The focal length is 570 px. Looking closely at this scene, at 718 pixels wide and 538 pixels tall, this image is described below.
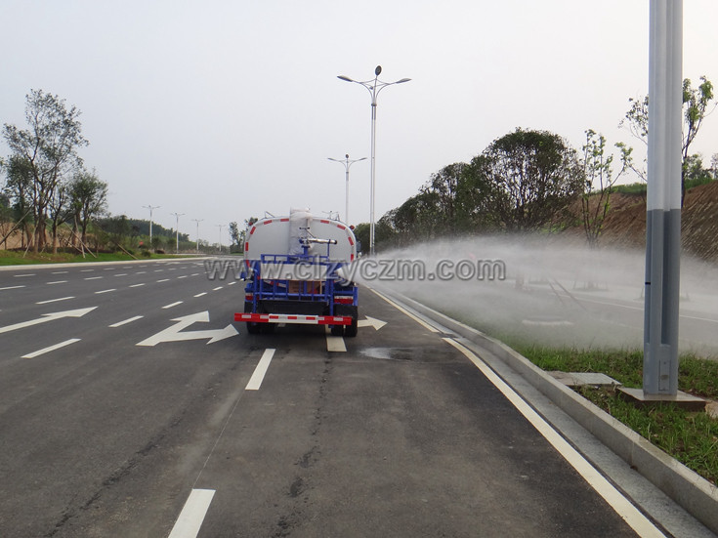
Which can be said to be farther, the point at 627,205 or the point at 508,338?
the point at 627,205

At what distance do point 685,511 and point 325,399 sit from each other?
3.51 metres

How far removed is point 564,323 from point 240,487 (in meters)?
10.2

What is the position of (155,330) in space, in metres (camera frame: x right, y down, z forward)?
(-3.82, 1.16, 10.77)

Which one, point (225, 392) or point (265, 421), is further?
point (225, 392)

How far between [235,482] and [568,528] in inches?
82.9

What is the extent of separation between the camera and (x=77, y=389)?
6.24 meters

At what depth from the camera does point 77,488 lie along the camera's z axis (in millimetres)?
3683

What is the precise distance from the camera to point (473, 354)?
29.5ft

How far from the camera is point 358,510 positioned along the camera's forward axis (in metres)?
3.50

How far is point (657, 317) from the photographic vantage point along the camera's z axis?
569 centimetres

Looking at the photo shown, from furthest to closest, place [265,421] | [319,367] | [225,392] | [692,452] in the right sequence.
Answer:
[319,367] > [225,392] > [265,421] > [692,452]

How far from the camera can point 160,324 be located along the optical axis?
38.0ft

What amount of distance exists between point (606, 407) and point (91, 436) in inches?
182

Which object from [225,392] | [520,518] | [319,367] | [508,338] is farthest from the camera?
[508,338]

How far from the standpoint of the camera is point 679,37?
5.79m

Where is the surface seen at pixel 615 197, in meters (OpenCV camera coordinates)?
(25.46, -7.06, 56.96)

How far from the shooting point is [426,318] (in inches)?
558

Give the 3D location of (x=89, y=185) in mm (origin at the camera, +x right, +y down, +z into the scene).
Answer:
(-23152, -7211, 49203)

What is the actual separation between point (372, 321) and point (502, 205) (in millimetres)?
9802

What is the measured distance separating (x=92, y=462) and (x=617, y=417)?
4334mm

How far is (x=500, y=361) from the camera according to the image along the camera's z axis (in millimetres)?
8413

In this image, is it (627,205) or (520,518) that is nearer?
(520,518)
